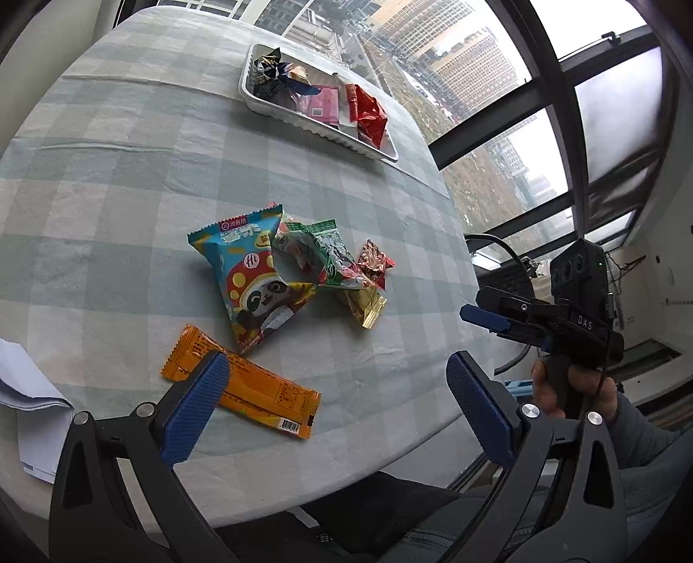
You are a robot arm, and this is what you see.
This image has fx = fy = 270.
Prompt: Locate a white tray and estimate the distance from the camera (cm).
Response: [299, 118], 29.4 cm

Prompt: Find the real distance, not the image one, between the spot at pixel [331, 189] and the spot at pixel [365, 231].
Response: Best guess: 6.9 cm.

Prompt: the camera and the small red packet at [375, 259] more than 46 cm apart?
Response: no

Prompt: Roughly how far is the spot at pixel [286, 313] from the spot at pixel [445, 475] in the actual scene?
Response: Around 181.3 cm, point to point.

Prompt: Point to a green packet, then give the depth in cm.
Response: [322, 256], 22.2 cm

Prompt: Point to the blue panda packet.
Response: [254, 277]

